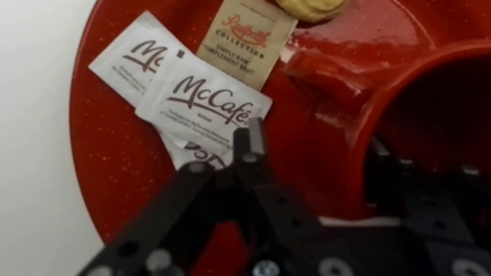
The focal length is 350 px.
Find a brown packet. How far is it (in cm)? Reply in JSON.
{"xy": [251, 27], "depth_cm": 19.4}
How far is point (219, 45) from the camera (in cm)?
19.4
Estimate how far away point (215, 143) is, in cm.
19.5
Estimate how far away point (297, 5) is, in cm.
18.6
